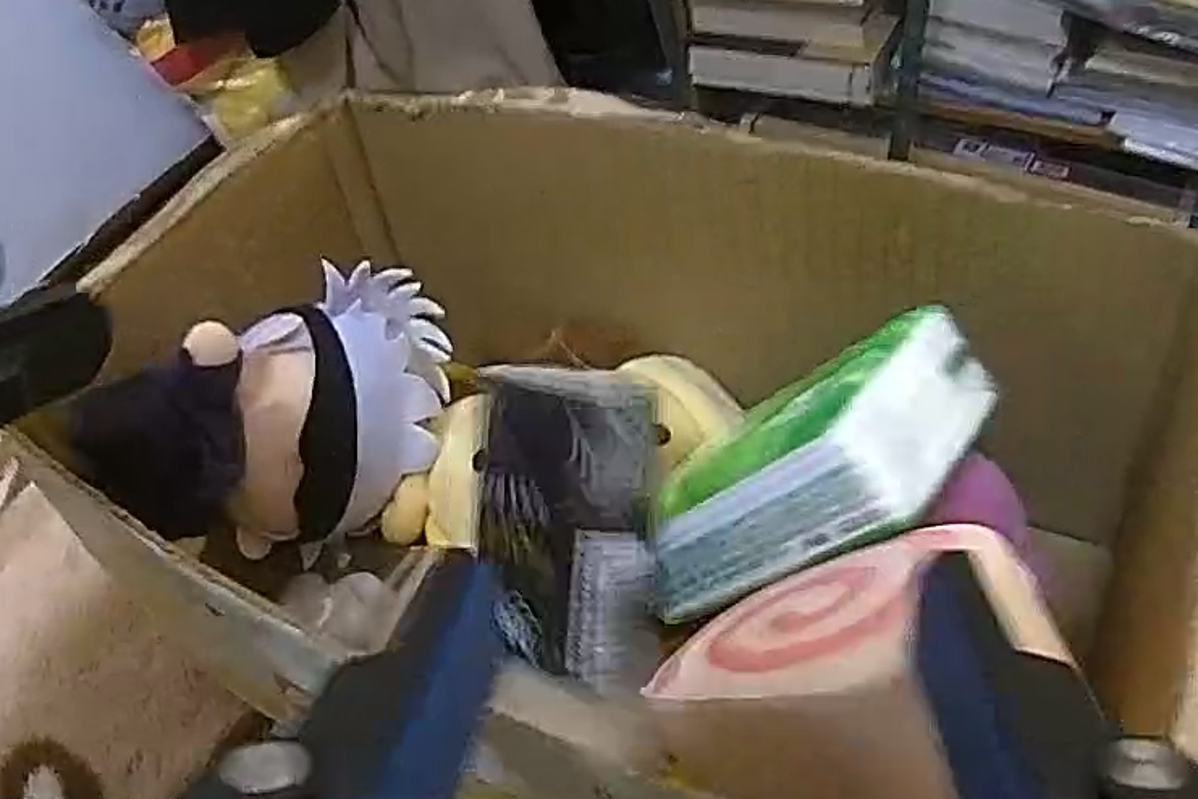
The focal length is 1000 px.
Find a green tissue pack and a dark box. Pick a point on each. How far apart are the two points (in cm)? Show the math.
Green tissue pack: pixel (822, 450), depth ≈ 17.8 cm
Dark box: pixel (563, 523), depth ≈ 20.1 cm
Difference in the image plane ≈ 5.4 cm
Depth difference = 20.1 − 17.8 = 2.3 cm
Straight-line distance = √(difference in the image plane² + depth difference²) = √(5.4² + 2.3²) = 5.9 cm
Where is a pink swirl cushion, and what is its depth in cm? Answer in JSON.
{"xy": [841, 668], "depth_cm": 13.1}
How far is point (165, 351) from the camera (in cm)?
23.6
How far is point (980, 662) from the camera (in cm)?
9.6
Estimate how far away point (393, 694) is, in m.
0.089
